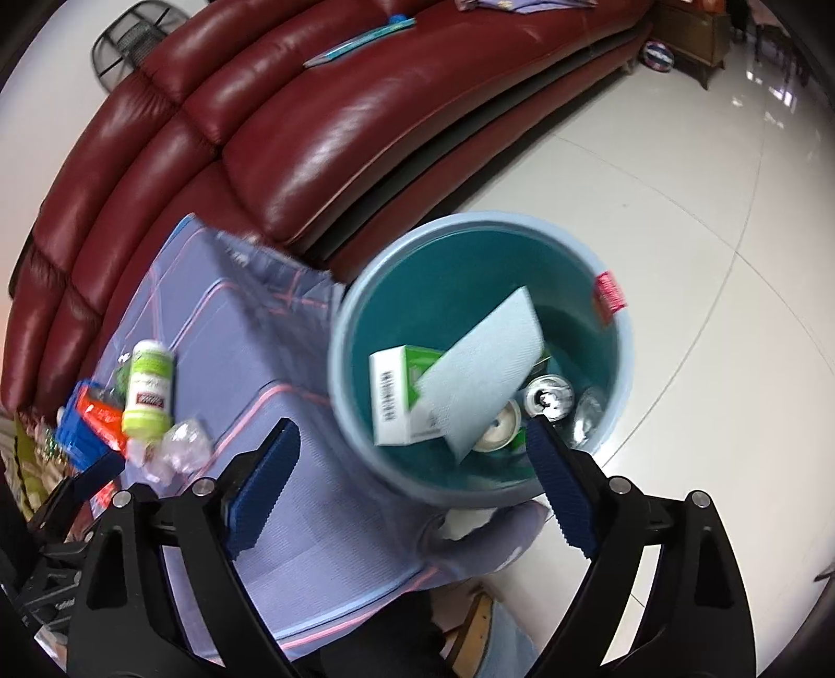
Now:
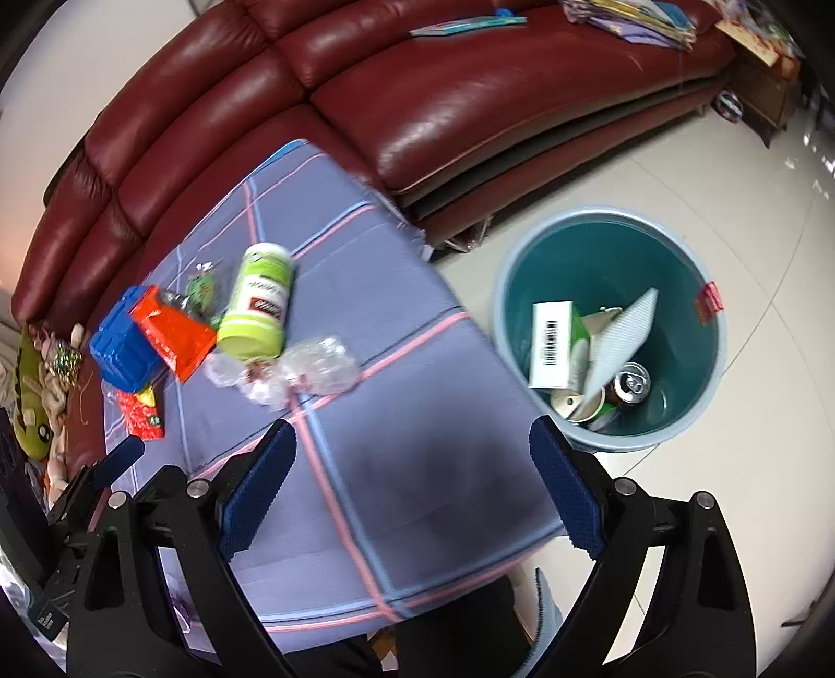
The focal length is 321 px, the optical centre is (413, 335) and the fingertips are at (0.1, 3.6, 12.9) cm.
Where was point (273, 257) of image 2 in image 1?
[149, 353]
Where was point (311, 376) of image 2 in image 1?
[175, 458]
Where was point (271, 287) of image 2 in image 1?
[150, 381]
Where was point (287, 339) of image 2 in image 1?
[174, 420]
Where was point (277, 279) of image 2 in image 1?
[155, 372]
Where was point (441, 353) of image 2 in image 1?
[261, 428]
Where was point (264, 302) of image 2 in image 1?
[146, 396]
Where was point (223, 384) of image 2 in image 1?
[137, 464]
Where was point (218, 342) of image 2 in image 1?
[125, 432]
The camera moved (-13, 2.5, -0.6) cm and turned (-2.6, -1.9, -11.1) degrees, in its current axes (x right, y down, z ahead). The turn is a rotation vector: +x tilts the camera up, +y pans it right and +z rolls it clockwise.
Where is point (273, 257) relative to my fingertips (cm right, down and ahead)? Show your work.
Match in image 1: (149, 353)
Lens distortion: too large to triangulate
Estimated depth ≈ 25.4 cm
Right of the camera ≈ -12.2 cm
Down from the camera ≈ -6.8 cm
From the fingertips = (right, down, depth) − fingertips = (-12.2, -6.8, 25.4) − (0.1, 3.6, 12.9) = (-12.3, -10.4, 12.5) cm
Between the fingers? no
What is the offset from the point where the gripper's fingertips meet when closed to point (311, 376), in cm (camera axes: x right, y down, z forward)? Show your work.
Match in image 1: (175, 458)
Lens distortion: too large to triangulate
Estimated depth ≈ 20.6 cm
Right of the camera ≈ -6.8 cm
Down from the camera ≈ 2.7 cm
From the fingertips = (right, down, depth) − fingertips = (-6.8, 2.7, 20.6) − (0.1, 3.6, 12.9) = (-6.9, -0.9, 7.7) cm
Between the fingers? no
